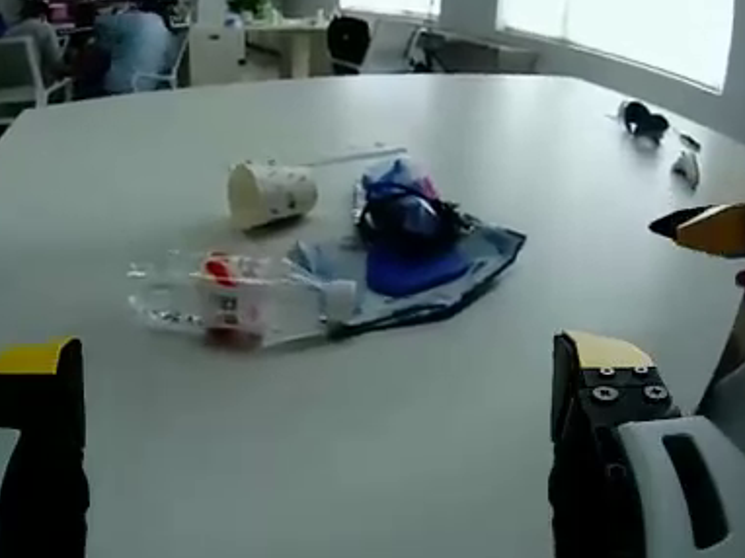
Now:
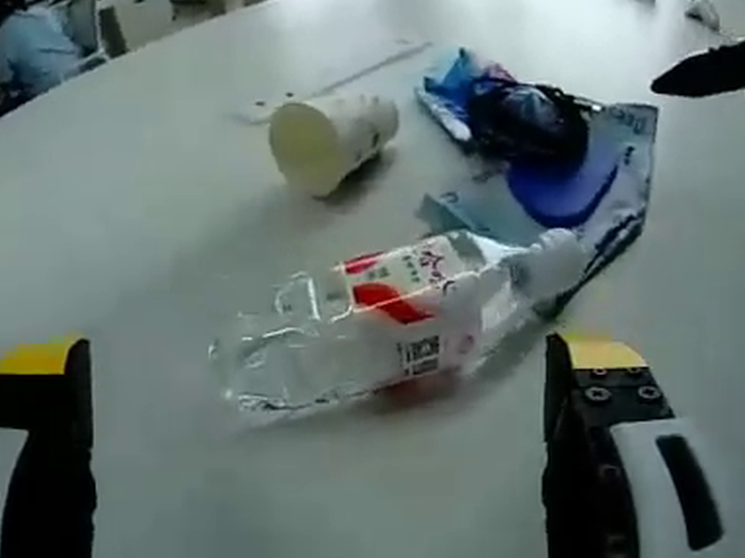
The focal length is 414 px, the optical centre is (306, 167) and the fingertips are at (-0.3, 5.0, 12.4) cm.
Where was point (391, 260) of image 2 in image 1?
[234, 259]
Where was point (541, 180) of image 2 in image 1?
[390, 262]
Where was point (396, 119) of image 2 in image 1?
[315, 196]
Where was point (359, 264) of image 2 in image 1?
[218, 254]
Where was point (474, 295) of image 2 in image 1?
[268, 291]
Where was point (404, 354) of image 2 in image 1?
[219, 303]
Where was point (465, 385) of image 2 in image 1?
[259, 349]
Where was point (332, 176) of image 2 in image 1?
[254, 219]
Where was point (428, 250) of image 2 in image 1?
[254, 260]
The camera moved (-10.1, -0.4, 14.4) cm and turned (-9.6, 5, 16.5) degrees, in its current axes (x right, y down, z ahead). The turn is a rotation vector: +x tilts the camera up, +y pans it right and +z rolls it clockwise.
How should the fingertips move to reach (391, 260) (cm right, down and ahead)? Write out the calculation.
In image 1: (234, 259)
Lens distortion: small
Without the rotation = (234, 259) rotated by (9.6, -5, -16.5) degrees = (218, 211)
Parallax in x = 218 − 391 = -173 px
Pixels from centre = 218 − 306 = -88 px
Depth = (focal length × move right − pixels from centre × move ahead) / parallax = (414 × (-10.1) − (-88) × 14.4) / (-173) = (-4181.4 − (-1267.2)) / (-173) = -2914.2 / (-173) = 16.8 cm
Right of the camera = (x − centre x) × depth / focal length = (391 − 306) × 16.8 / 414 = 3.4 cm
Down from the camera = (y − centre y) × depth / focal length = (260 − 167) × 16.8 / 414 = 3.8 cm
From the fingertips = (right, down, depth) − fingertips = (3.4, 3.8, 16.8) − (-0.3, 5.0, 12.4) = (3.7, -1.2, 4.4) cm
Is that point where the fingertips would close? no
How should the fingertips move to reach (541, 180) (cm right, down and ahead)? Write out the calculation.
In image 1: (390, 262)
Lens distortion: too large to triangulate
Depth by eye ≈ 24.8 cm
Right of the camera ≈ 15.9 cm
Down from the camera ≈ 0.9 cm
From the fingertips = (right, down, depth) − fingertips = (15.9, 0.9, 24.8) − (-0.3, 5.0, 12.4) = (16.2, -4.1, 12.4) cm
Is that point where the fingertips would close? no
